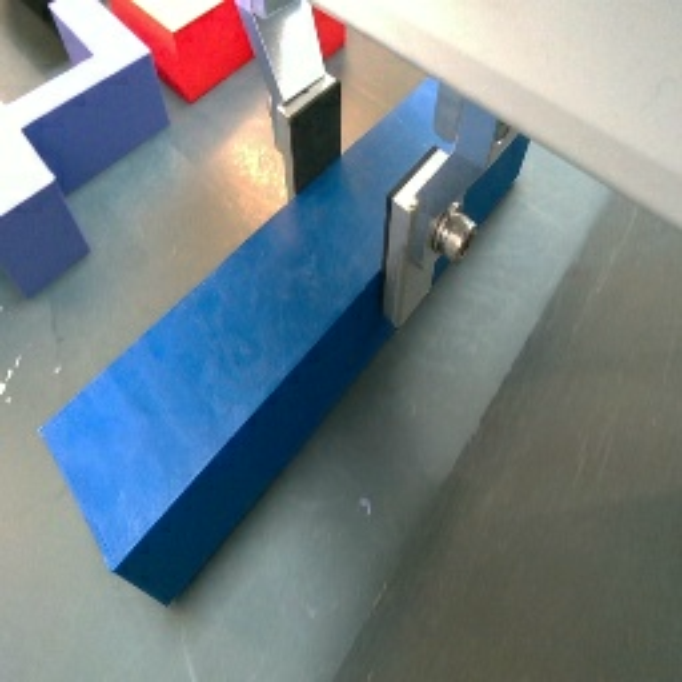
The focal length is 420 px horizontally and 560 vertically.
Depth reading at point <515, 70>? Approximately 62 millimeters.
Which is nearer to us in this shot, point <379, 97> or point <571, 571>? Point <571, 571>.
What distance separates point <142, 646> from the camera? Approximately 119 millimeters.
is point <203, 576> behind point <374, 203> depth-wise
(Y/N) N.
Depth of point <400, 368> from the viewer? Approximately 157 millimeters.
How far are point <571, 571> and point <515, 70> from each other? Approximately 76 millimeters.
